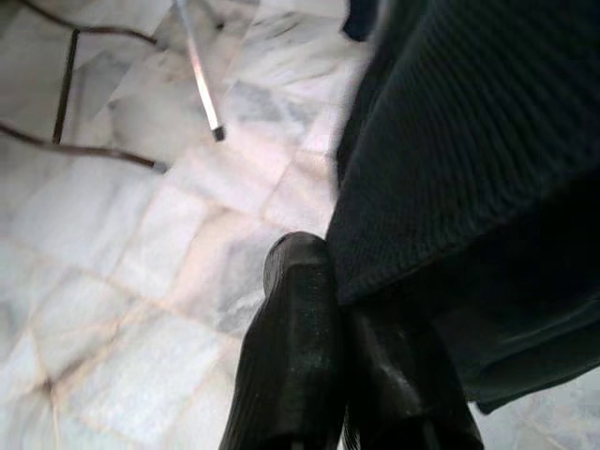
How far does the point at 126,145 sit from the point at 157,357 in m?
0.543

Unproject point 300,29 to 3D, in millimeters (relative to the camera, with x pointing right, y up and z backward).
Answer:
(-9, 569, -1091)

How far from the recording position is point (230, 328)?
74.0 cm

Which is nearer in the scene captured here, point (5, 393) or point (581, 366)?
point (581, 366)

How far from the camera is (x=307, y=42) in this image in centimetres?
105.9

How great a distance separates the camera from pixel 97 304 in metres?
0.795

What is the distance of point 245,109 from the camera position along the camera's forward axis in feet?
3.192

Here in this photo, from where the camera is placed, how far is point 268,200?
0.847 meters

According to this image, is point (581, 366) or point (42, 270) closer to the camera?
point (581, 366)

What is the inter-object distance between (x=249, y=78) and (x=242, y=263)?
0.532 meters

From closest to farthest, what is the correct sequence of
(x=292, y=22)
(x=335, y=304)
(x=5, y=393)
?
(x=335, y=304)
(x=5, y=393)
(x=292, y=22)

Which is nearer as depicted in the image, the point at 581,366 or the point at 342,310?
the point at 342,310

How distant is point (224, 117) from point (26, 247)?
55.5 cm

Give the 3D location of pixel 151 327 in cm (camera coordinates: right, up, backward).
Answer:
(-30.5, -20.4, -75.8)

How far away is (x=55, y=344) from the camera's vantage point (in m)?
0.771

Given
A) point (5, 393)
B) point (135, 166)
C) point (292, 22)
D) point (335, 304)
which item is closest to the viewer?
point (335, 304)

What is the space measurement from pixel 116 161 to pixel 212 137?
0.811 feet

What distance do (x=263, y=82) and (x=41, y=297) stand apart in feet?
2.405

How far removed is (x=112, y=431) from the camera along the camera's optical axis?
68.7 cm

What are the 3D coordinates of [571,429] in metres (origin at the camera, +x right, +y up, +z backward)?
(0.420, -0.320, -0.594)

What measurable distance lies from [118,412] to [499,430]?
663 millimetres

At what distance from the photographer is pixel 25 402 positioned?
731 mm

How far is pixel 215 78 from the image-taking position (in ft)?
3.413
